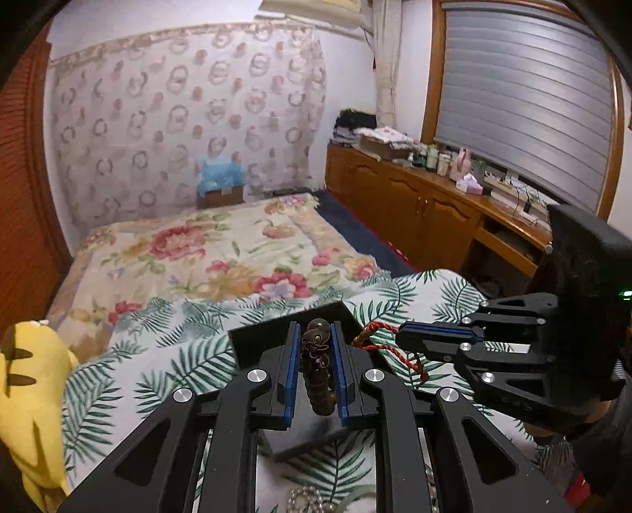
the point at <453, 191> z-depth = 45 inches.
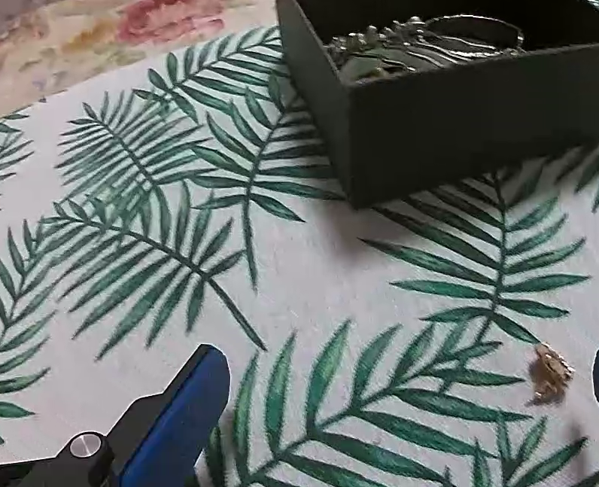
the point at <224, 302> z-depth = 6 inches.
